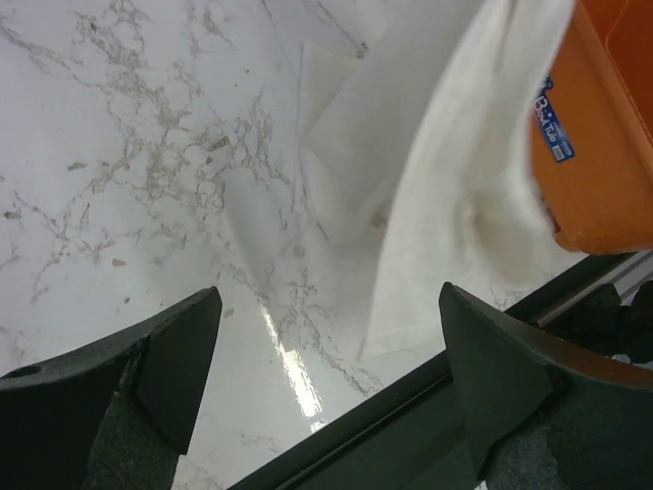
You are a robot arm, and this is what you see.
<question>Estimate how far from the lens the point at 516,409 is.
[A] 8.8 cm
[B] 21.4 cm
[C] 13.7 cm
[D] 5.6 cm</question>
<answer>A</answer>
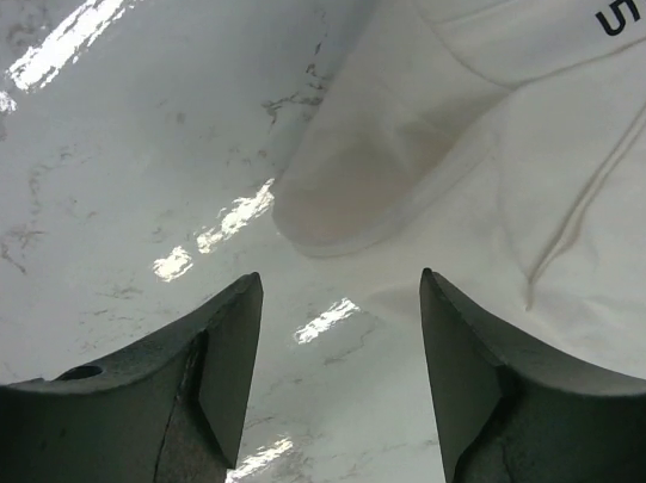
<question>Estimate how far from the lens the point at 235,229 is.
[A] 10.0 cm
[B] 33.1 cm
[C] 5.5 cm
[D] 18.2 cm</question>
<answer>D</answer>
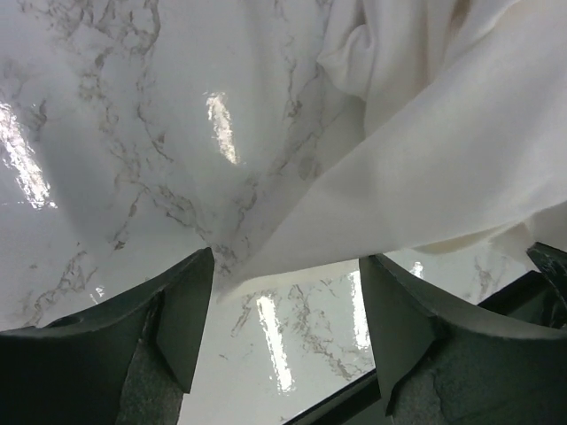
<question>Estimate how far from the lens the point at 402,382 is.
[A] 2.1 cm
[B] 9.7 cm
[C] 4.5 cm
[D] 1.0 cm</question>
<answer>B</answer>
